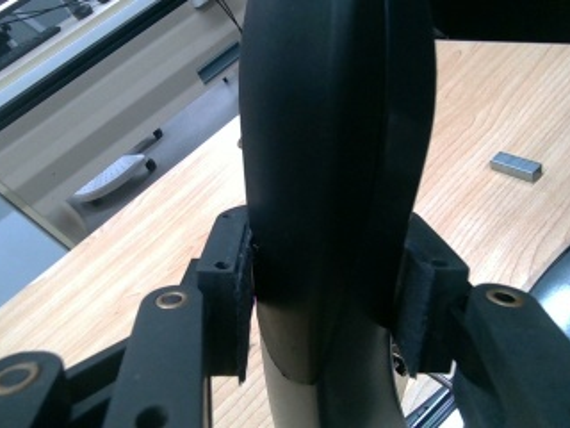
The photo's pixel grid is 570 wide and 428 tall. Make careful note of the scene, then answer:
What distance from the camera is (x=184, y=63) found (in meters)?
1.481

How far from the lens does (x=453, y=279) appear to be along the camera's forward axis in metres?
0.073

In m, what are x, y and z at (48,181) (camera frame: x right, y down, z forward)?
(-0.843, -0.118, 1.347)

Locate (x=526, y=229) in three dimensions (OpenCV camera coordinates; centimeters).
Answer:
(17.2, 1.1, 28.0)

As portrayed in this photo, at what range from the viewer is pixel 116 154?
4.877 feet

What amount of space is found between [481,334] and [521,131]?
0.341 m

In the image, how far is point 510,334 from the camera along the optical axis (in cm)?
6.1

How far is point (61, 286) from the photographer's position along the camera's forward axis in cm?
48.0

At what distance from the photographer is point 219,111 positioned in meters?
2.097

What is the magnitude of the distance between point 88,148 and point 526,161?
144.6 cm

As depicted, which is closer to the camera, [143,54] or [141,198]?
[141,198]

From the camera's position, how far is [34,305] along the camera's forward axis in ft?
1.554

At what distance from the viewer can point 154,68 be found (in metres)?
1.438

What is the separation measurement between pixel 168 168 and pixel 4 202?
769mm

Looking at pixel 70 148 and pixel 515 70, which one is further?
pixel 70 148

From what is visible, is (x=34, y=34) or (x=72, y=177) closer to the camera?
(x=72, y=177)

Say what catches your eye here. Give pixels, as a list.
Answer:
- curved black cover (335,152)

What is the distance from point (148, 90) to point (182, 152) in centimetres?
51.2
